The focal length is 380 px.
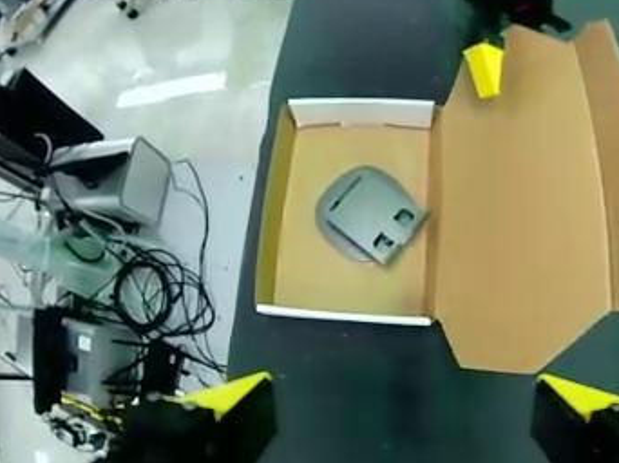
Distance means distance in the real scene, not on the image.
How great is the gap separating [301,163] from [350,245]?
0.099 m

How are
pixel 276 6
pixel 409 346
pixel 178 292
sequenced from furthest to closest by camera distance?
pixel 276 6 → pixel 178 292 → pixel 409 346

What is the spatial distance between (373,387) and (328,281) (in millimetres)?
103

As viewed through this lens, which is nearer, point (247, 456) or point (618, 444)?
point (618, 444)

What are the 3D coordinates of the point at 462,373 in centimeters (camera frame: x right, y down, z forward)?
(12.7, 12.4, 29.1)

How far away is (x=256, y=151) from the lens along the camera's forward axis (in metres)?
1.290

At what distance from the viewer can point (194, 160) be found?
1.223m

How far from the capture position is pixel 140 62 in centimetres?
161.7

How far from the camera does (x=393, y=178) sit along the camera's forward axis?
0.350 meters

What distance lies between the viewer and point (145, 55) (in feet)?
5.331

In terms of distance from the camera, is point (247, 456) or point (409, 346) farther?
point (409, 346)

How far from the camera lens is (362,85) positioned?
0.390 m

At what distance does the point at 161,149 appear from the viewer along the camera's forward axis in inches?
54.82

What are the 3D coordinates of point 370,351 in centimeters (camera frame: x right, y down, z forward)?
(5.0, 10.4, 31.4)

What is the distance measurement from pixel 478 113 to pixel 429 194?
3.54 inches

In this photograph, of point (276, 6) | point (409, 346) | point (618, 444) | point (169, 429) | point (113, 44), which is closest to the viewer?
point (618, 444)

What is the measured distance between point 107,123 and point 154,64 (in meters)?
0.349

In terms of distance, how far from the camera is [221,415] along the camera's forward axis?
0.089 meters

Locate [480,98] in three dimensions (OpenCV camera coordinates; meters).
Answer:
(0.132, -0.109, 0.268)

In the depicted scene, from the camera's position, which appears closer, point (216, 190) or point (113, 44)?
point (216, 190)

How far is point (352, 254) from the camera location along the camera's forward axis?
338mm

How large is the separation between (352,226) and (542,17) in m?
0.247

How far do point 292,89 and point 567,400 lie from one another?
15.75 inches
